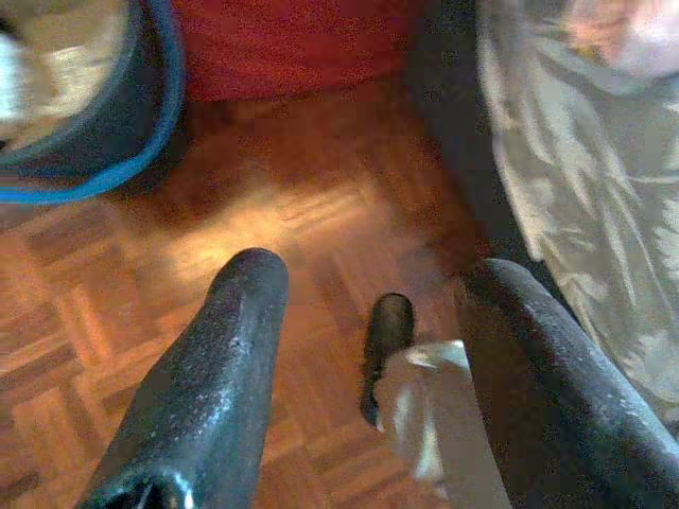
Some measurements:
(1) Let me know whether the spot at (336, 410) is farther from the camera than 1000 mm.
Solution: no
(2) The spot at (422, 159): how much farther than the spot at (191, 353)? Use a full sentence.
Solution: The camera's distance to the spot at (422, 159) is greater than its distance to the spot at (191, 353) by 619 mm.
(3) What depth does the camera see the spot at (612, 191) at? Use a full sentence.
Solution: Along the camera's viewing axis, the spot at (612, 191) is 353 mm out.
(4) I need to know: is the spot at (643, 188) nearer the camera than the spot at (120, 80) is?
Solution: yes
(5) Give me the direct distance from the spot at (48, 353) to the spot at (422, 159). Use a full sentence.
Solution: The direct distance between the spot at (48, 353) and the spot at (422, 159) works out to 654 mm.
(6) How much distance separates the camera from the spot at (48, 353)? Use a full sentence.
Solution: From the viewpoint of this photo, the spot at (48, 353) is 654 mm away.
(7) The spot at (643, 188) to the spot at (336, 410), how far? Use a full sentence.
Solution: Going straight from the spot at (643, 188) to the spot at (336, 410) covers 496 mm.
